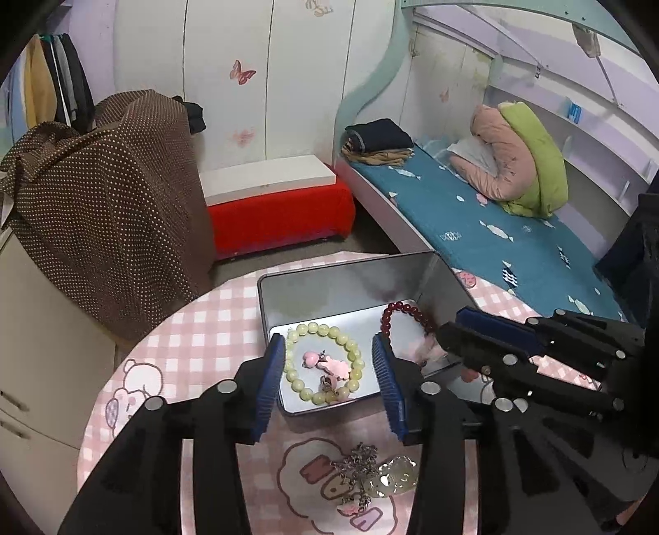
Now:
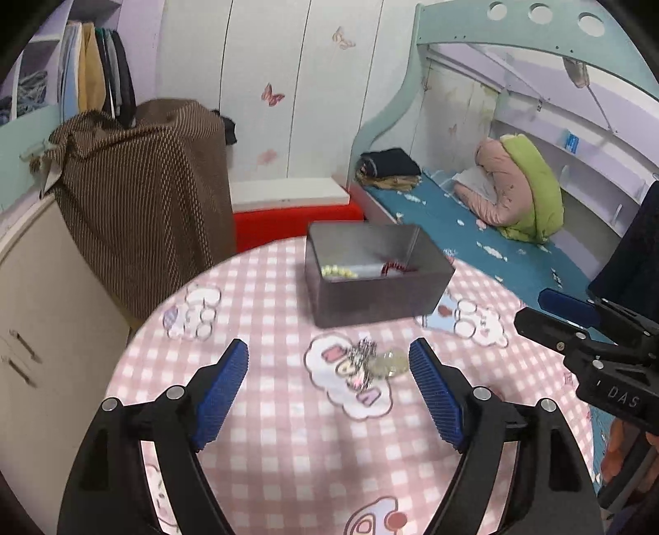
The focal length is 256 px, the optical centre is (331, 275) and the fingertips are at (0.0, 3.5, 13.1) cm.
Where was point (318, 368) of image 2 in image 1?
[298, 491]
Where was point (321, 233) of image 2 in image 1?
[290, 283]
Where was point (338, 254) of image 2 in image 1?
[318, 303]
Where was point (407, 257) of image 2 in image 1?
[419, 291]
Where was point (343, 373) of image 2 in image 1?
[331, 494]
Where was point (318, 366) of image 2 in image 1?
[297, 488]
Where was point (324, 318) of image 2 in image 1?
[300, 419]
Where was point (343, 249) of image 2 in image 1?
[327, 294]
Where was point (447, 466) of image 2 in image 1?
out of view
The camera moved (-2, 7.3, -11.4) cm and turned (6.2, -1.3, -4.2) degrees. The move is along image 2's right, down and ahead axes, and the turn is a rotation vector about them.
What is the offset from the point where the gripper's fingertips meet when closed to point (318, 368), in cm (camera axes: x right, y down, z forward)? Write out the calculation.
In image 1: (298, 491)
Lens distortion: too large to triangulate
Depth by eye ≈ 22.5 cm
Right of the camera ≈ -1.1 cm
Down from the camera ≈ 8.6 cm
From the fingertips = (right, down, depth) − fingertips = (-1.1, 8.6, 22.5) − (0.0, 3.5, 13.1) = (-1.1, 5.1, 9.4) cm
If I closed now, would that point be between the fingertips? no
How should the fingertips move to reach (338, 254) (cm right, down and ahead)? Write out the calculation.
In image 1: (318, 303)
Lens distortion: small
Without the rotation = (318, 303) rotated by (-6.2, 1.3, 4.2) degrees = (321, 331)
Parallax in y = 331 − 254 = 77 px
Pixels from centre = 331 − 275 = 56 px
Depth = (focal length × move down − pixels from centre × move ahead) ÷ parallax = (256 × 7.3 − 56 × (-11.4)) ÷ 77 = (1868.8 − (-638.4)) ÷ 77 = 2507.2 ÷ 77 = 32.6 cm
Right of the camera = (x − centre x) × depth ÷ focal length = (338 − 331) × 32.6 ÷ 256 = 0.9 cm
Down from the camera = (y − centre y) × depth ÷ focal length = (254 − 275) × 32.6 ÷ 256 = -2.7 cm
From the fingertips = (right, down, depth) − fingertips = (0.9, -2.7, 32.6) − (0.0, 3.5, 13.1) = (0.9, -6.2, 19.5) cm
If I closed now, would that point be between the fingertips? no
